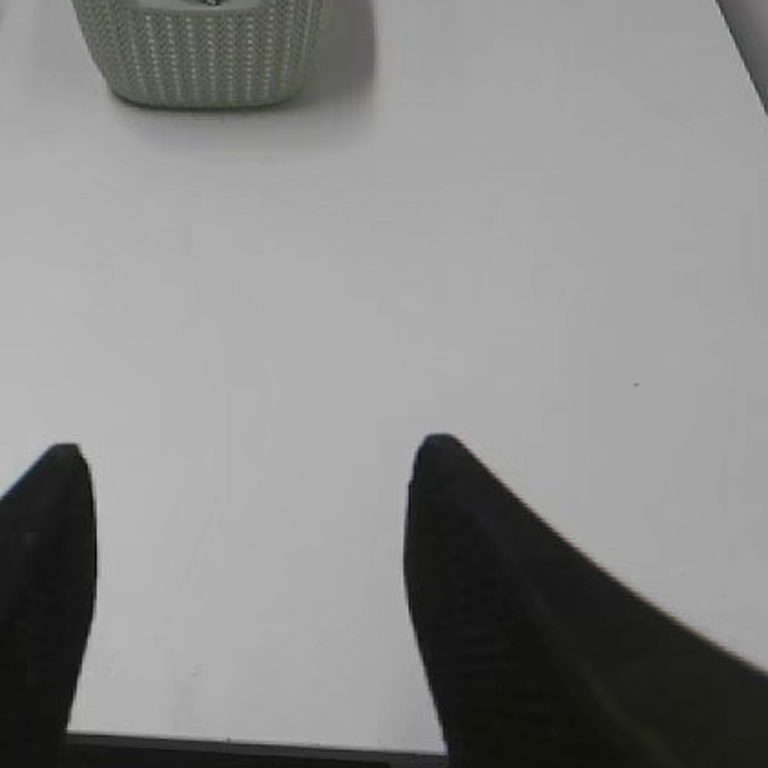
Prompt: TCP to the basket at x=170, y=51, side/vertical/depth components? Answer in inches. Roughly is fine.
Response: Left: 1 inch, up: 0 inches, forward: 15 inches

